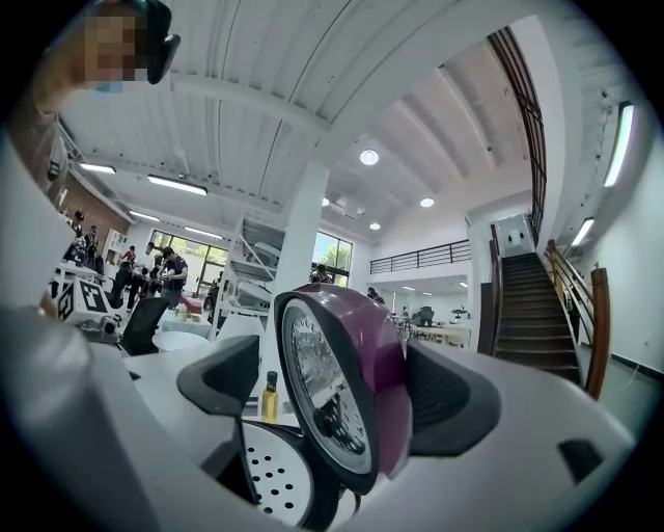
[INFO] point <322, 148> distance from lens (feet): 5
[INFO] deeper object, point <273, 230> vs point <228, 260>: point <273, 230>
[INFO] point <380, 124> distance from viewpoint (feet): 13
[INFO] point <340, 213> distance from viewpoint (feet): 24
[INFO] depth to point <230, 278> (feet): 17
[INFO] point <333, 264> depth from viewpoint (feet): 26
